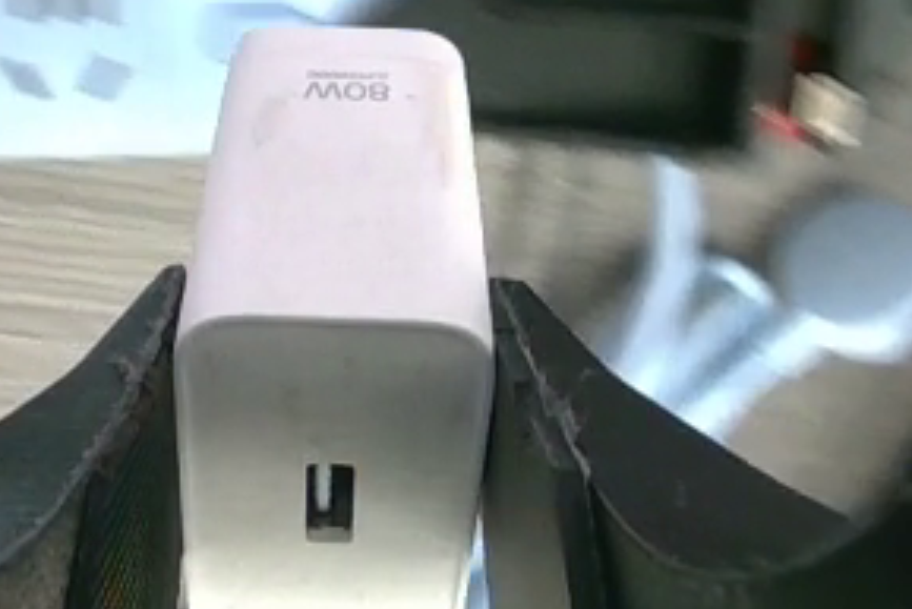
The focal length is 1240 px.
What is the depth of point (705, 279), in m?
0.30
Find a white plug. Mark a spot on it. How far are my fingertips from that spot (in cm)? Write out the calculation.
Where the fingertips would meet: at (344, 288), depth ~ 14.9 cm
White plug: at (339, 336), depth ~ 11.5 cm
Ahead = object depth - fingertip depth = 11.5 - 14.9 = -3.4 cm
Right of the fingertips ~ 0.0 cm
Down from the fingertips ~ 0.0 cm
Total distance = sqrt(ahead**2 + right**2 + down**2) = sqrt((-3.4)**2 + 0.0**2 + 0.0**2) = 3.4 cm
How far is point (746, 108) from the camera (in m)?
0.22
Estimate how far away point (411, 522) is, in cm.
12.7
